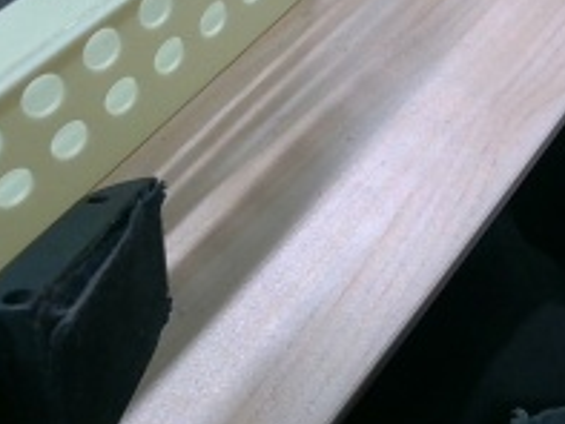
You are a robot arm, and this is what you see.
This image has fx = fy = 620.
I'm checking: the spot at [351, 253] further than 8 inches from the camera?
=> nope
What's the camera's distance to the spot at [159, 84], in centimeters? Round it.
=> 15
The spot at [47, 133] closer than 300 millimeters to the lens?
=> yep
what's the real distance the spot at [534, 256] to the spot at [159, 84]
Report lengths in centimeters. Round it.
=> 15
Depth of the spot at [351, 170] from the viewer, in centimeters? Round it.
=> 16
